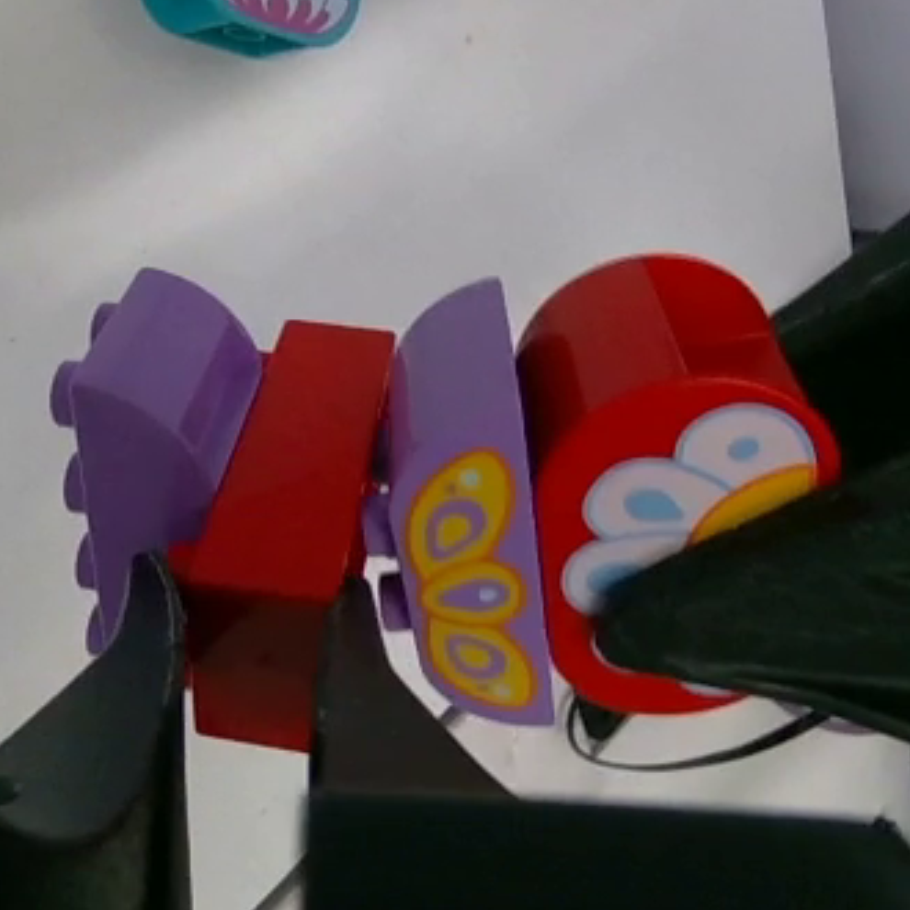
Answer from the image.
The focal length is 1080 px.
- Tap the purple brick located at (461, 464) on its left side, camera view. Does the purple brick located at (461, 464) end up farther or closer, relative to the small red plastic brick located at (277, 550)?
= farther
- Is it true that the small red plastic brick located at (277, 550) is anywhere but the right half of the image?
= yes
